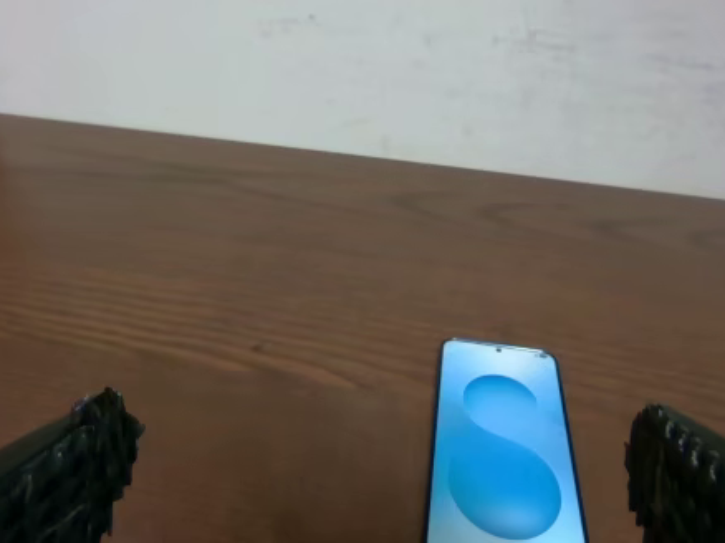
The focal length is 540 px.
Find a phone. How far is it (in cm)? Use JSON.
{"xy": [504, 485], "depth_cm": 26.5}
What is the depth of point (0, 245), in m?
0.420
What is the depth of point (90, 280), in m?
0.391
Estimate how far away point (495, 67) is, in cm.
55.6
